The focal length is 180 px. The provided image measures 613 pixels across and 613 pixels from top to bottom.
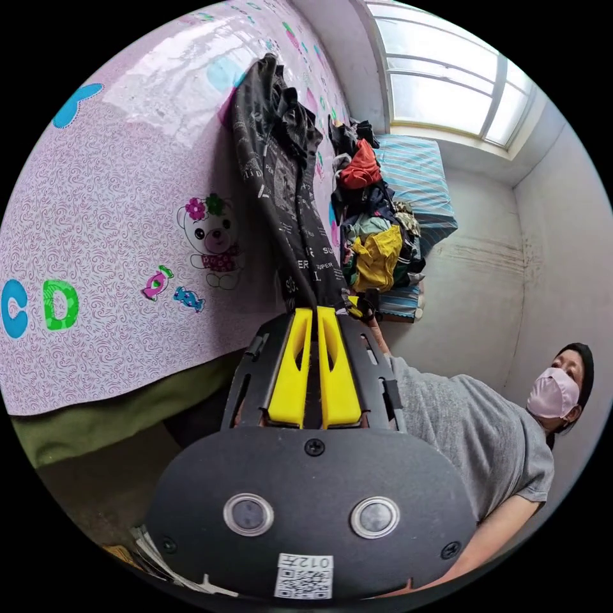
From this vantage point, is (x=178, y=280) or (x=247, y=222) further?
(x=247, y=222)

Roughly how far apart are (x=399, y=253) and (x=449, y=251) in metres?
1.355

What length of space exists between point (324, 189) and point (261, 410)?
77.2 centimetres

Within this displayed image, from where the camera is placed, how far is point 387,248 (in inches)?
40.85

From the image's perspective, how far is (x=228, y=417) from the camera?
60 mm

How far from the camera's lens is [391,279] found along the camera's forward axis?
1211mm

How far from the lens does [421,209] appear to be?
1.312 meters

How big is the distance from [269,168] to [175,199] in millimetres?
213

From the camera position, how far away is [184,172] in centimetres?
14.2

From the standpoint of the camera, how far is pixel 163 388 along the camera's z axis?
0.505ft

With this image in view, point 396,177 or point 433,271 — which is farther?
point 433,271

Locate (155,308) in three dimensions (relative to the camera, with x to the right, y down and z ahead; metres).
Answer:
(-0.158, -0.004, 0.146)

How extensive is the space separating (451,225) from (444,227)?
0.080m

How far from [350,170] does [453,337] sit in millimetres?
2207

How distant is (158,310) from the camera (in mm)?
150

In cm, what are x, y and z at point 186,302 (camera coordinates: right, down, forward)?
(-14.6, -1.1, 18.7)

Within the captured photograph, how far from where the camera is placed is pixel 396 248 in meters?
1.070

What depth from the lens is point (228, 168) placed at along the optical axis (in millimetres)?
198

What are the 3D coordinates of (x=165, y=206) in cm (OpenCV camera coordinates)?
(-15.3, -11.3, 13.6)

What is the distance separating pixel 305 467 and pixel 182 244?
0.754 ft

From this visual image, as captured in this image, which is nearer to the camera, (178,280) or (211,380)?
(178,280)

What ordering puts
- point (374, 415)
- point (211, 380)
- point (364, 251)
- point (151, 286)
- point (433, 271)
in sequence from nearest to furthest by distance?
point (374, 415) < point (151, 286) < point (211, 380) < point (364, 251) < point (433, 271)

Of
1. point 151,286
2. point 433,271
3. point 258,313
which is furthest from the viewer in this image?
point 433,271
